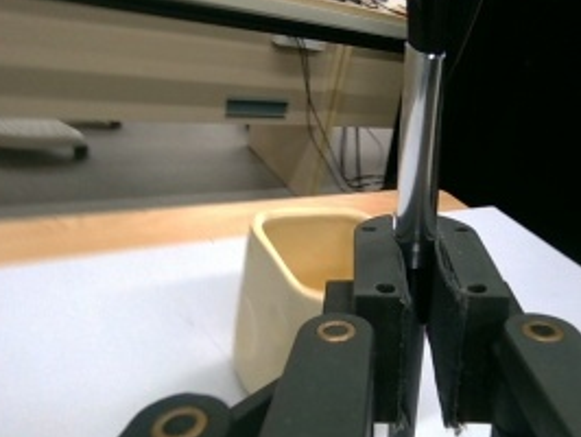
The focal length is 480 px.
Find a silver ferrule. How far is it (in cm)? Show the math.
Location: (418, 162)
Opposite edges: (414, 267), (424, 53)
Apparent size = √((424 - 414)² + (267 - 53)²) = 214 px
Real size ≈ 4.1 cm
Depth = focal length · real size / apparent size = 480 · 4.1 / 214 = 9.2 cm
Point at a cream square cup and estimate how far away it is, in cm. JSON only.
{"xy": [300, 237], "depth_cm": 29.2}
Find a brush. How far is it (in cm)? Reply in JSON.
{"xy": [418, 197], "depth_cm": 9.3}
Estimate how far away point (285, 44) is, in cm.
143.7
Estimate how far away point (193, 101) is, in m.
1.405
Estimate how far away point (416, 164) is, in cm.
9.0
